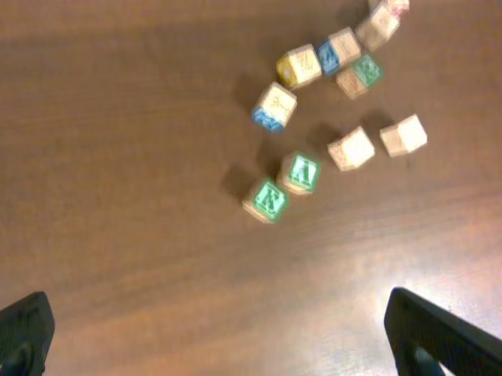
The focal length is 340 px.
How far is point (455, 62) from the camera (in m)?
0.435
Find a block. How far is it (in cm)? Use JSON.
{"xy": [277, 102], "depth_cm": 33.9}
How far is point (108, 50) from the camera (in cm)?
33.9
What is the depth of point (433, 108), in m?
0.421
